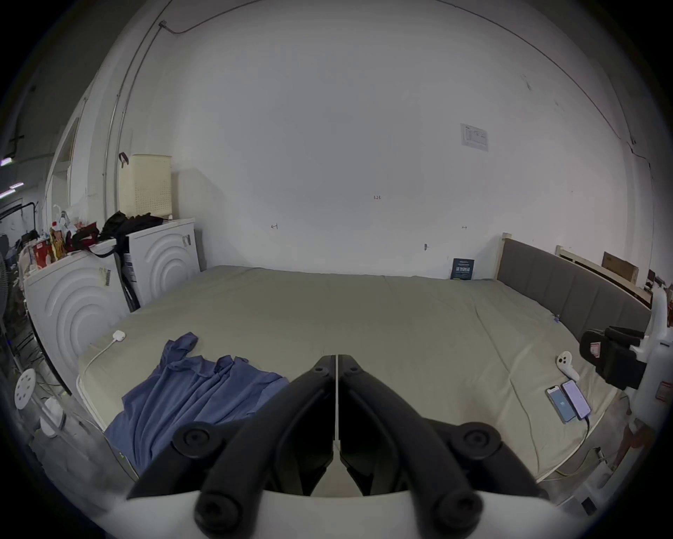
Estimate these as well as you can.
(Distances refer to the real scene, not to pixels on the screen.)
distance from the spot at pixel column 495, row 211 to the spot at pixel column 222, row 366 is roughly 65.9 inches
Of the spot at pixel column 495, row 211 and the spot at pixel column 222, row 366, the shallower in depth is the spot at pixel column 222, row 366.
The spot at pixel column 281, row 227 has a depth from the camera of 48.8 inches.
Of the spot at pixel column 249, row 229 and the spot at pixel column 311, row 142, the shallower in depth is the spot at pixel column 311, row 142.
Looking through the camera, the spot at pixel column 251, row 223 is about 49.1 inches away.
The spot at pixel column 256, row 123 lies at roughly 40.4 inches from the camera.
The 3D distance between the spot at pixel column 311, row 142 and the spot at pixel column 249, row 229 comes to 27.5 inches.
